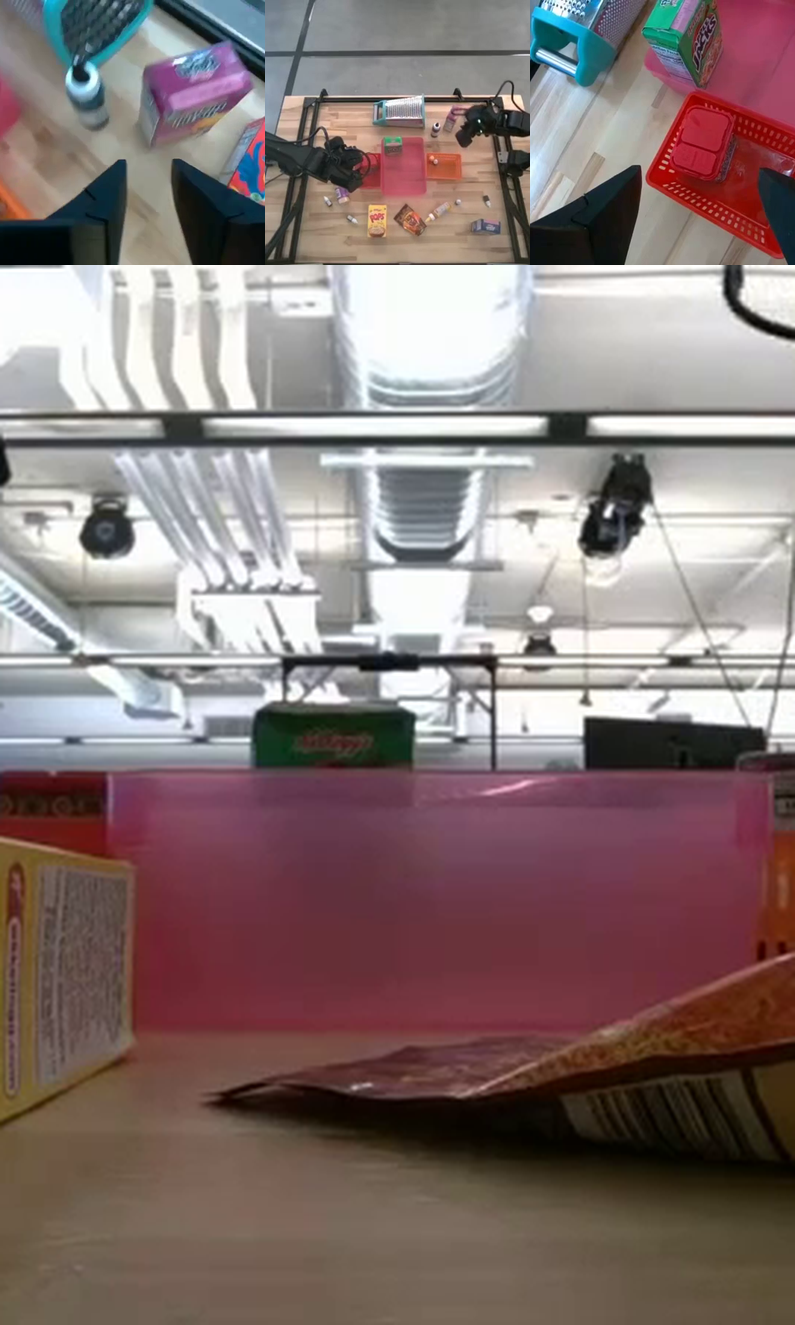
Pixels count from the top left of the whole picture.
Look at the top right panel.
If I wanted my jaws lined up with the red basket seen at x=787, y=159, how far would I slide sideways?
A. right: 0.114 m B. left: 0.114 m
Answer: A
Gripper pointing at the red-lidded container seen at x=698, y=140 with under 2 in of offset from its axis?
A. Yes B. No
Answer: A
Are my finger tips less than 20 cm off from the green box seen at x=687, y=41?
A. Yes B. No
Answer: A
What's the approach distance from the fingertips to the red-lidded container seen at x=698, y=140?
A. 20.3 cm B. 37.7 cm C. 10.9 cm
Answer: C
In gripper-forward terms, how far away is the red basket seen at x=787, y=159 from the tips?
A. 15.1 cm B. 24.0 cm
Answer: A
